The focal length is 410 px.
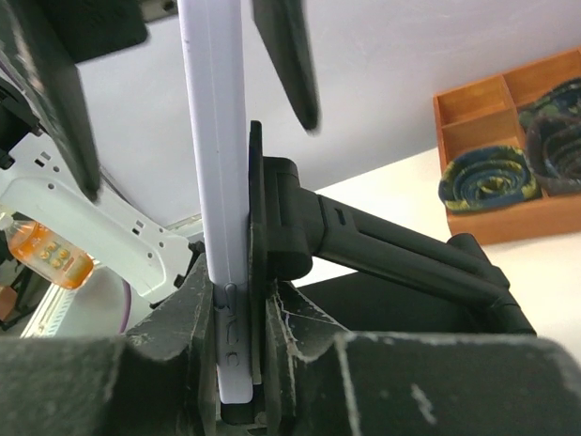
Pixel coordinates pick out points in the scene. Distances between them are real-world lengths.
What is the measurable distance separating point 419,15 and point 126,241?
0.466 m

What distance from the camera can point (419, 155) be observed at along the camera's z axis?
0.616 metres

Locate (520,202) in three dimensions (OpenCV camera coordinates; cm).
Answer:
(22.3, -1.5, 42.1)

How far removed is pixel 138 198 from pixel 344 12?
49.3 centimetres

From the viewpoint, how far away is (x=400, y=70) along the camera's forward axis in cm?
59.5

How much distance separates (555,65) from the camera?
0.559 meters

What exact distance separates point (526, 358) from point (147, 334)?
6.2 cm

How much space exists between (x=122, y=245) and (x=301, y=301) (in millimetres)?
318

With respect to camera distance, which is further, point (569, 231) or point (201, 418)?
point (569, 231)

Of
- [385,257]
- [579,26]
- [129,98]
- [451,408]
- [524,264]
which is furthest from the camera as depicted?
[129,98]

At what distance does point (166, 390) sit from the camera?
4.9 cm

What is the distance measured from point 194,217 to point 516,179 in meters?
0.545

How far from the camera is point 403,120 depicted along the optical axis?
647 mm

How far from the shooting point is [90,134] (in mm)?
159

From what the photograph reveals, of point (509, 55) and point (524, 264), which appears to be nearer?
point (524, 264)

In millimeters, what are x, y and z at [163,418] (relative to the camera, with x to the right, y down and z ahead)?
(-17, 26, 51)

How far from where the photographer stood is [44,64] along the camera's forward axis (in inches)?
5.07

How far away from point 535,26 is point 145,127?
576 mm

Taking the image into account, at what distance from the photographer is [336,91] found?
2.035 feet

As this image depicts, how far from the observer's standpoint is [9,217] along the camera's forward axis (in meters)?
0.712

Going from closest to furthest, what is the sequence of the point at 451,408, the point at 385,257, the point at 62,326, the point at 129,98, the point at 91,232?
the point at 451,408, the point at 385,257, the point at 91,232, the point at 129,98, the point at 62,326

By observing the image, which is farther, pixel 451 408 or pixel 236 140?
pixel 236 140

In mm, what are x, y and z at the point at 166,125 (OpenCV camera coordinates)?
(-208, -155, 660)
